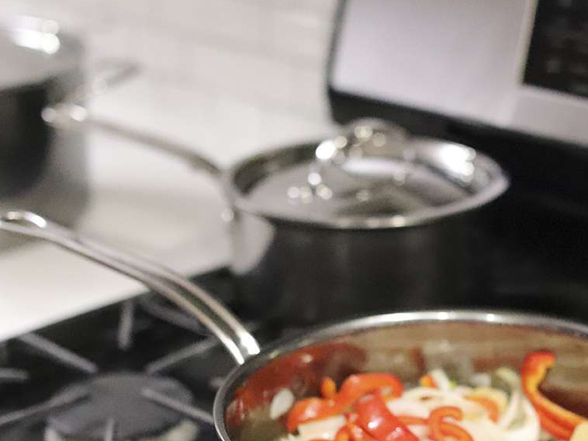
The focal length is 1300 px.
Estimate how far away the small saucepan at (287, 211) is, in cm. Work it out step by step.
Edge pixels: (51, 124), (459, 144)
Actual span: about 33.3 cm
Span in pixels = sqrt((459 - 51)^2 + (144 - 124)^2) = 408 px
Distance from the camera = focal length * actual span / span in pixels = 1300 * 33.3 / 408 = 106.1 cm
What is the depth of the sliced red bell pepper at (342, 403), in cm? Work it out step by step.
Edge pixels: (286, 422), (402, 383)
Actual span: about 8.3 cm
Span in pixels = sqrt((402 - 286)^2 + (422 - 383)^2) = 122 px
Distance from the camera = focal length * actual span / span in pixels = 1300 * 8.3 / 122 = 88.4 cm
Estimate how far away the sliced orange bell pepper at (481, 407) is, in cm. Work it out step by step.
Edge pixels: (463, 395), (502, 409)
Actual span: about 2.8 cm
Span in pixels = sqrt((502 - 463)^2 + (409 - 395)^2) = 41 px
Distance from the camera = focal length * actual span / span in pixels = 1300 * 2.8 / 41 = 88.8 cm
